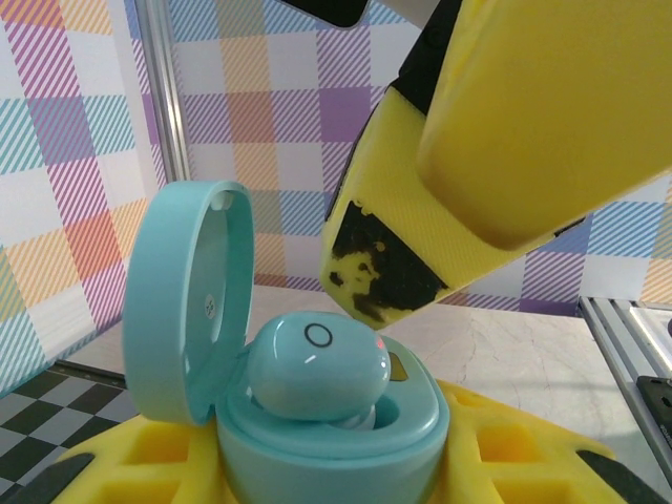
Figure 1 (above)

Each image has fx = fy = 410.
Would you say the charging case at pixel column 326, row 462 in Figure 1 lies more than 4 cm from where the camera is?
yes

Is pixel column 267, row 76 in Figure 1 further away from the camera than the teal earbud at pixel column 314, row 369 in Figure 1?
yes

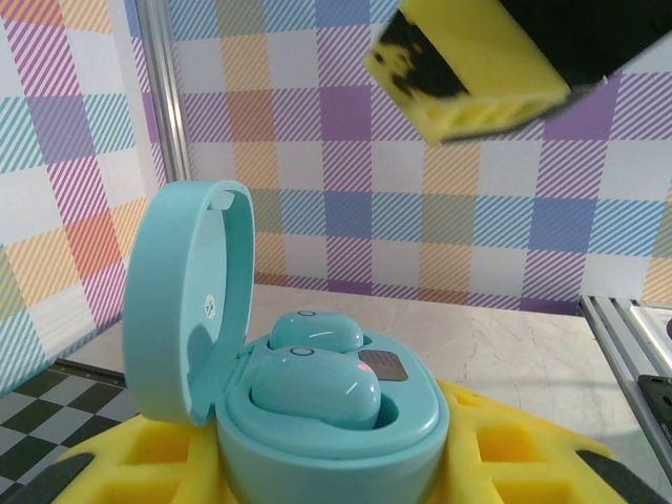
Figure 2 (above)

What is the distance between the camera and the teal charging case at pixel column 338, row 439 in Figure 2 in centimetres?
5.4

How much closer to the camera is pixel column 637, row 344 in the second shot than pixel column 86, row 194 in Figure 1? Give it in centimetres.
8.8

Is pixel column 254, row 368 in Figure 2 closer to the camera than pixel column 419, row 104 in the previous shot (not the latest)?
yes

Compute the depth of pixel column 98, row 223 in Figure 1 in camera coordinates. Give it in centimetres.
65.6

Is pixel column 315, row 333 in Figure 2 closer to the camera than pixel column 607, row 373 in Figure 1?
yes

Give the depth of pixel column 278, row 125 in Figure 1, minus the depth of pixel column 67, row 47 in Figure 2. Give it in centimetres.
15.0

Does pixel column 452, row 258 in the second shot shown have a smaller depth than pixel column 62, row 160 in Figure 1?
no

